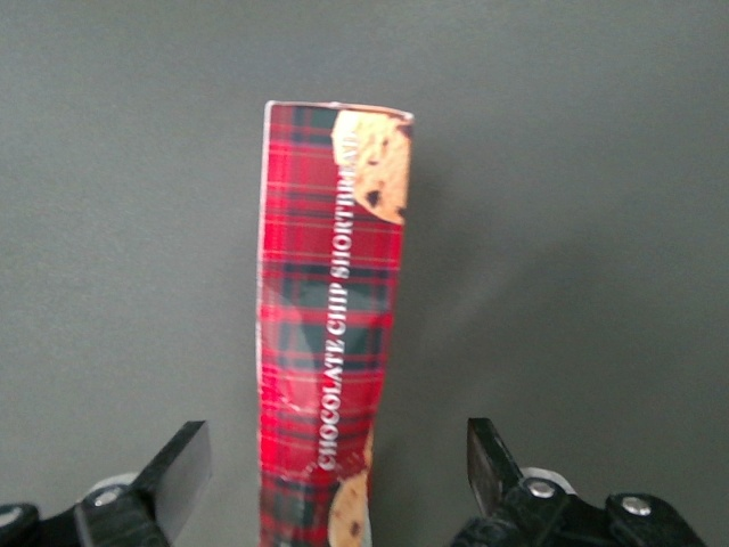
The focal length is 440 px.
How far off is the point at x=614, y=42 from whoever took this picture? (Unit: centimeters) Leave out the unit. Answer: 21.2
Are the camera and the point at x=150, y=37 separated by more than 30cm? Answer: No
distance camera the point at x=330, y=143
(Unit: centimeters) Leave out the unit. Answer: 12.0
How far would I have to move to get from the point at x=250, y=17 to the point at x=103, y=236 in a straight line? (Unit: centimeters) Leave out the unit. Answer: 11.6
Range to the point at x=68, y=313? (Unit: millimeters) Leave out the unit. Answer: 196
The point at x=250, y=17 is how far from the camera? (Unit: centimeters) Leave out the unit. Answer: 19.2
